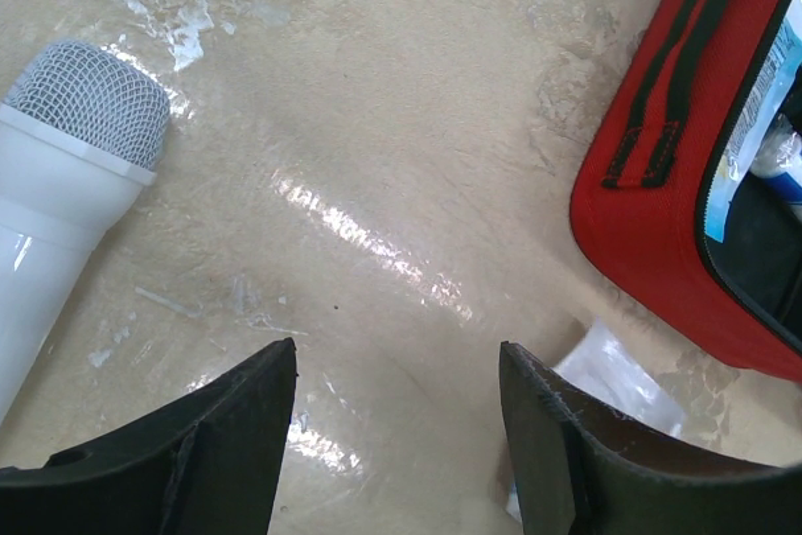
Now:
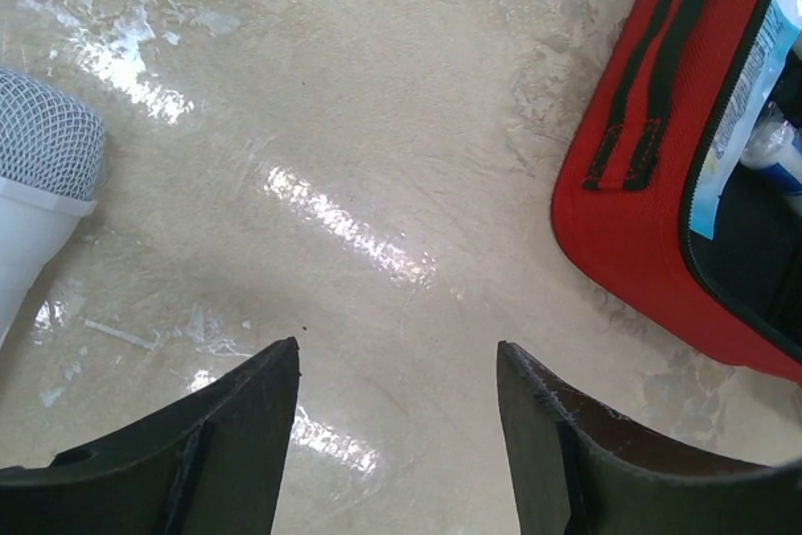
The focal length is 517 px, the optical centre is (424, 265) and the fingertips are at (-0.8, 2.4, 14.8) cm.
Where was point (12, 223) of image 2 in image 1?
[89, 186]
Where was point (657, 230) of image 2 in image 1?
[673, 228]
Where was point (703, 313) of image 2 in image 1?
[715, 308]
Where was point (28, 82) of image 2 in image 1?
[111, 58]
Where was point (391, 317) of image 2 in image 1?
[417, 302]
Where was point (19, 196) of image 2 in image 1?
[97, 160]
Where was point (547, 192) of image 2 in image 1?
[567, 190]
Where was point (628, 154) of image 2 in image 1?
[647, 154]
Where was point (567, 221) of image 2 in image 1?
[585, 218]
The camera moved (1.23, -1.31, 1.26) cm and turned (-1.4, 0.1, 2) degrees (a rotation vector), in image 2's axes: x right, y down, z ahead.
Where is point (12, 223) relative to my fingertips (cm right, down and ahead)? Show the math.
Same point in image 1: (89, 186)
Lens distortion: small
Without the rotation = (89, 186) rotated by (1.4, -0.1, -2) degrees = (84, 185)
Shift in x = 84 - 12 = 72 px
Pixels from centre = 84 - 424 = -340 px
Depth = (focal length * move right - pixels from centre * move ahead) / shift = (517 * 1.23 - (-340) * 1.26) / 72 = (635.91 - (-428.4)) / 72 = 1064.31 / 72 = 14.8 cm
Right of the camera: about -12.0 cm
Down from the camera: about -1.2 cm
Offset = (right, down, depth) - fingertips = (-12.0, -1.2, 14.8) - (-0.8, 2.4, 14.8) = (-11.2, -3.6, 0.0) cm
Would closing now pinch that exact spot? no
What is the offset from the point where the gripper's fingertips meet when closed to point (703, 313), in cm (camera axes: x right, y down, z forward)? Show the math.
Same point in image 1: (715, 308)
Lens distortion: small
Without the rotation = (715, 308) rotated by (1.4, -0.1, -2) degrees = (714, 285)
Shift in y = 285 - 313 = -28 px
Pixels from centre = 285 - 265 = 20 px
Depth = (focal length * move down - pixels from centre * move ahead) / shift = (517 * (-1.31) - 20 * 1.26) / (-28) = (-677.27 - 25.2) / (-28) = -702.47 / (-28) = 25.1 cm
Right of the camera: about 13.7 cm
Down from the camera: about 2.4 cm
Offset = (right, down, depth) - fingertips = (13.7, 2.4, 25.1) - (-0.8, 2.4, 14.8) = (14.5, 0.0, 10.3) cm
Would closing now pinch that exact spot? no
